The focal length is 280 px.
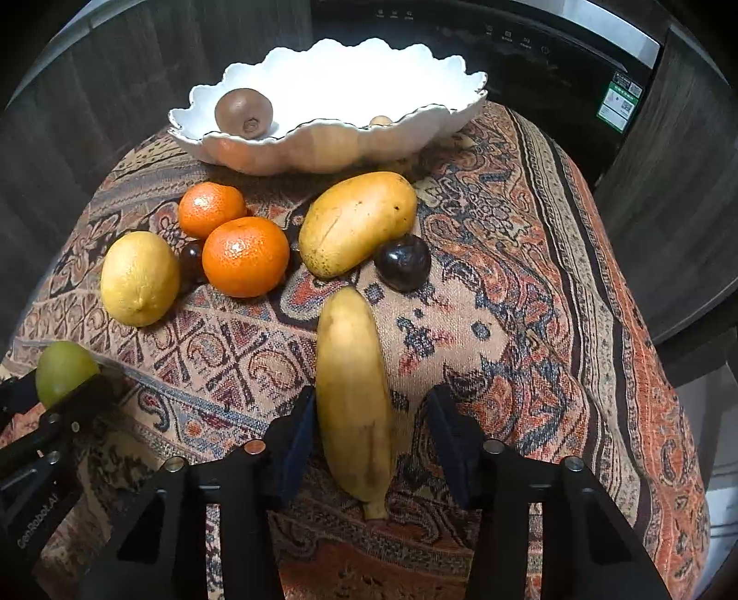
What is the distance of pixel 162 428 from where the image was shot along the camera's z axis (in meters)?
0.113

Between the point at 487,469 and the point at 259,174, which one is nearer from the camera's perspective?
the point at 487,469

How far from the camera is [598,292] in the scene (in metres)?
0.150

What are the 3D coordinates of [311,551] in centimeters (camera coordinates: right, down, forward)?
(-2.7, 10.3, 9.2)

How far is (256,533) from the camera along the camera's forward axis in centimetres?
4.6

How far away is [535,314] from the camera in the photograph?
0.462ft

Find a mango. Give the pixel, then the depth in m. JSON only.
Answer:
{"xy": [357, 221], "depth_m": 0.137}

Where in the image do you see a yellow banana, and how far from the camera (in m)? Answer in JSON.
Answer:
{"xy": [352, 396], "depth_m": 0.103}

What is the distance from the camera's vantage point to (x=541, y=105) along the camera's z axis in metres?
0.272

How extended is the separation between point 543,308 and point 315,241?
13.0 cm

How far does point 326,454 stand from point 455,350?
0.076m

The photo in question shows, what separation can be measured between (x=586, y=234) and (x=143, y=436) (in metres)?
0.330

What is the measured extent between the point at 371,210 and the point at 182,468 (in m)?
0.136

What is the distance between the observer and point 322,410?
10.6 centimetres

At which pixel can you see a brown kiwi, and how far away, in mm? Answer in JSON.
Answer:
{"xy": [244, 113], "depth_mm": 184}

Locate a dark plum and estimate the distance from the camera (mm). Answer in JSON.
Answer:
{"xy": [402, 263], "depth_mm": 137}

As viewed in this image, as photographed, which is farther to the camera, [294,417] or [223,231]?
[223,231]

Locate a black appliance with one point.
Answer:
[530,50]

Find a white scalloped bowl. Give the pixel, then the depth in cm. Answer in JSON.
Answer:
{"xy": [415, 124], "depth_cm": 13.2}

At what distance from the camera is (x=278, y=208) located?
0.182 m

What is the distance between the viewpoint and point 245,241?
0.125m

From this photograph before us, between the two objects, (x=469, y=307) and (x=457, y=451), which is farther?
(x=469, y=307)

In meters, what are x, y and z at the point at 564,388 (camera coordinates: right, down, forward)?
(0.098, 0.036, 0.119)
